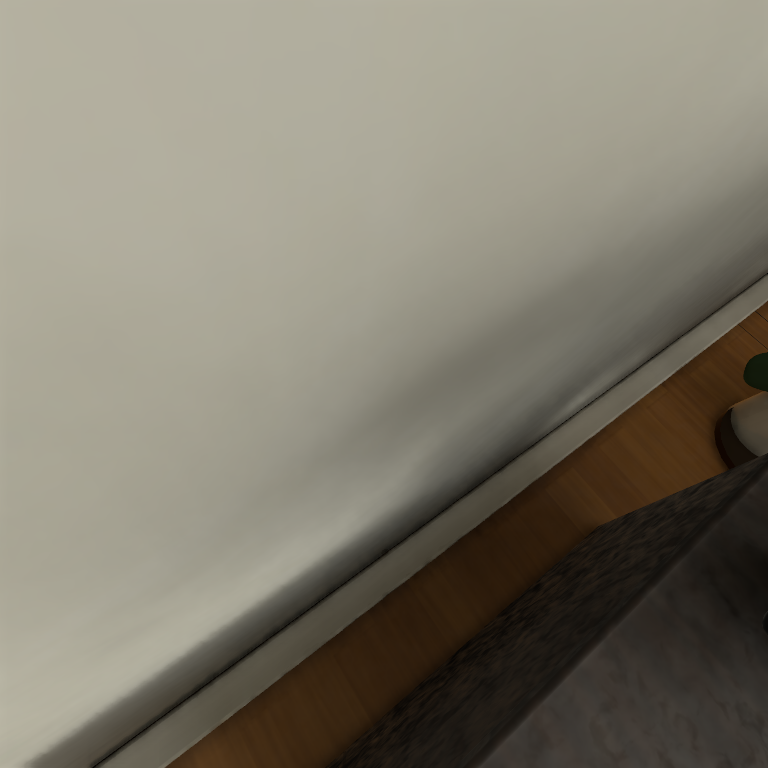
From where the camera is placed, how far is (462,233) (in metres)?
0.207

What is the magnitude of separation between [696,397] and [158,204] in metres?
2.156

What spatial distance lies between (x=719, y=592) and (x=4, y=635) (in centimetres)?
81.9

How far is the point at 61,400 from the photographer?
0.462 ft

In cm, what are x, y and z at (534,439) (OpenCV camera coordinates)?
(48.1, 17.7, 151.5)

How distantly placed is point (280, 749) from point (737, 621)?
3.561 ft

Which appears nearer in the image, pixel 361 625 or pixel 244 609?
pixel 244 609

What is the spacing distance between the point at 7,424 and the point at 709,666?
81.6 centimetres

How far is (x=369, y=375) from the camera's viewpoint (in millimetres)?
270

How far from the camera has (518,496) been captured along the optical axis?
5.163 feet

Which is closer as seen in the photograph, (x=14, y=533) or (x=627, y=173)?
(x=14, y=533)

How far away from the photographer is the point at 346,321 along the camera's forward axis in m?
0.206

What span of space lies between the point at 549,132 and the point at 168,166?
0.486 feet

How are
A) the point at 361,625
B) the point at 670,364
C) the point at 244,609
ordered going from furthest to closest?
the point at 670,364 > the point at 361,625 > the point at 244,609

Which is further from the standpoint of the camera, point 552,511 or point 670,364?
point 670,364

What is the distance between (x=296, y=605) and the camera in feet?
3.465

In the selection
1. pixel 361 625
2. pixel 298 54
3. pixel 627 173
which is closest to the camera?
pixel 298 54

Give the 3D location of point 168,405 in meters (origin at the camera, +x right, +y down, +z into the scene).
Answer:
(-0.080, 0.008, 0.175)

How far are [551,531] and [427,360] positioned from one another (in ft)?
4.630

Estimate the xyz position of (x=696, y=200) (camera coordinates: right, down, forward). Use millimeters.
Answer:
(267, -157, 405)

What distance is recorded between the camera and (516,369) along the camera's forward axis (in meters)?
0.501

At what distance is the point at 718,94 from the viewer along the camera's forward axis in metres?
0.257

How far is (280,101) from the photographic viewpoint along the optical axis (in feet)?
0.358
